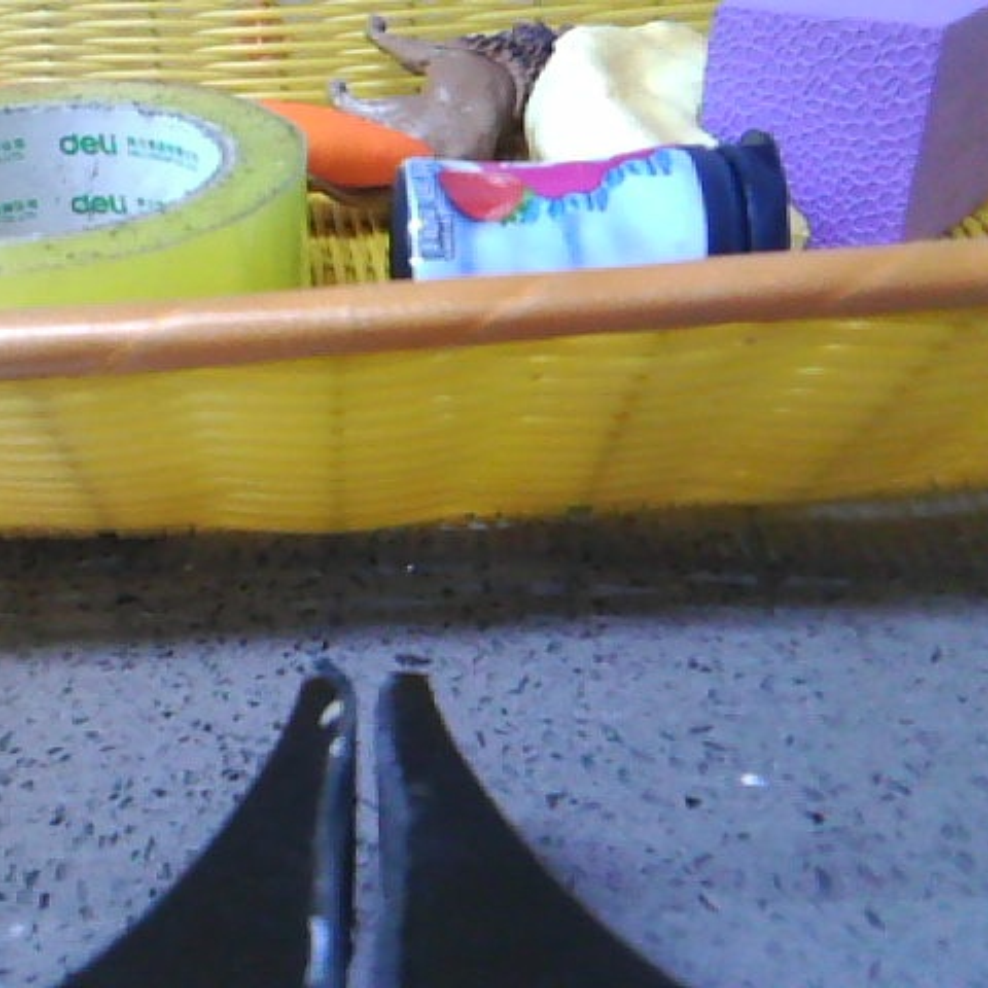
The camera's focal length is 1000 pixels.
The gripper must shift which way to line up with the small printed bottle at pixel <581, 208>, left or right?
My answer: right.
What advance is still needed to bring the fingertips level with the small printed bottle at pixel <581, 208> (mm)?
Roughly 113mm ahead of the tips.
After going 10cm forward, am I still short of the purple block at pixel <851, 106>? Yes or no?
yes
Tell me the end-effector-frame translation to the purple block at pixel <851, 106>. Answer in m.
The gripper should go 0.124m to the right, 0.068m up and 0.164m forward.
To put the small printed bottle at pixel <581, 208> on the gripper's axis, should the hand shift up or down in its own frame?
Move the gripper up.
